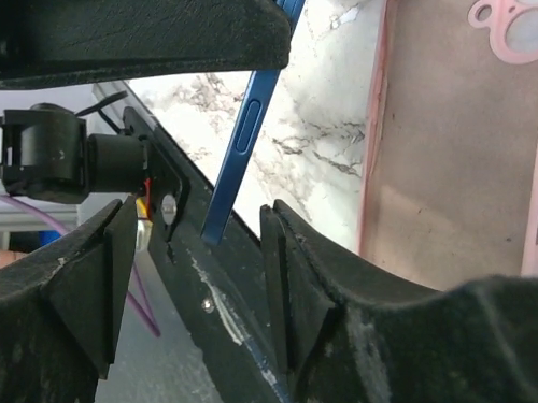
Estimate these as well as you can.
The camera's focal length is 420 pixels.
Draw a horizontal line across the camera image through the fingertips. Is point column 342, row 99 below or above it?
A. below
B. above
B.
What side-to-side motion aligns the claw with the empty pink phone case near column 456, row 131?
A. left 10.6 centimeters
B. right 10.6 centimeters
B.
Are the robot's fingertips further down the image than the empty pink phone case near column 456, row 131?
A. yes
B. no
A.
